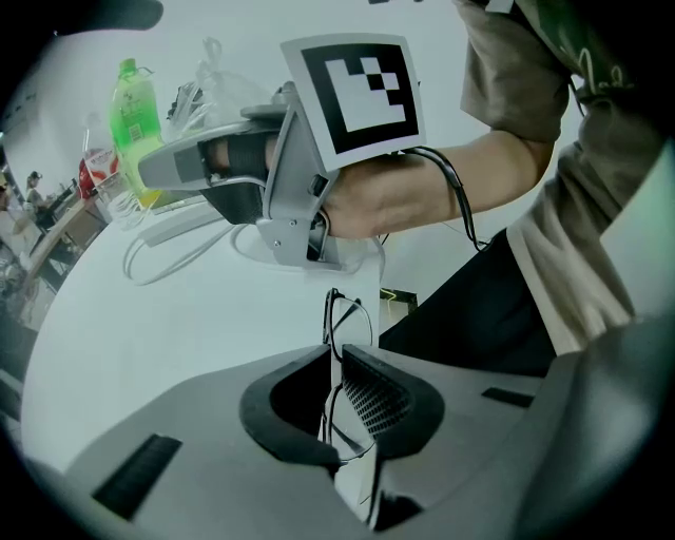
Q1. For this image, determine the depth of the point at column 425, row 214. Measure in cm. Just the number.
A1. 11.4

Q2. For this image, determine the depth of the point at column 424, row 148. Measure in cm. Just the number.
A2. 10.3

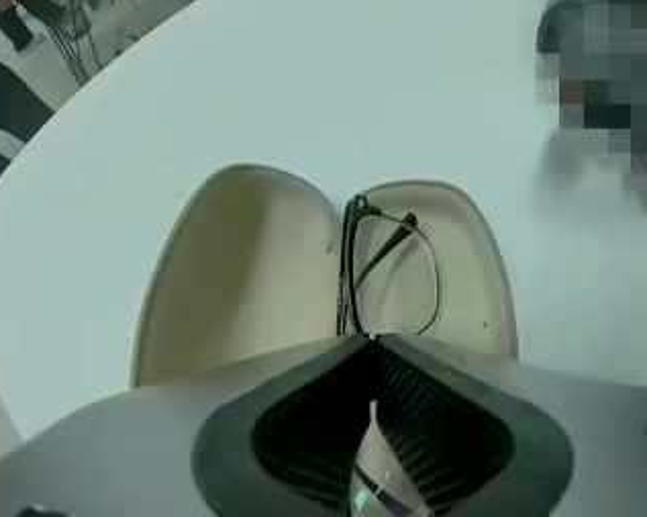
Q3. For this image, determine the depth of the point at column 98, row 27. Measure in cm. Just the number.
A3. 150.6

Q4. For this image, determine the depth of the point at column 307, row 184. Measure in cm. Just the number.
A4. 16.0

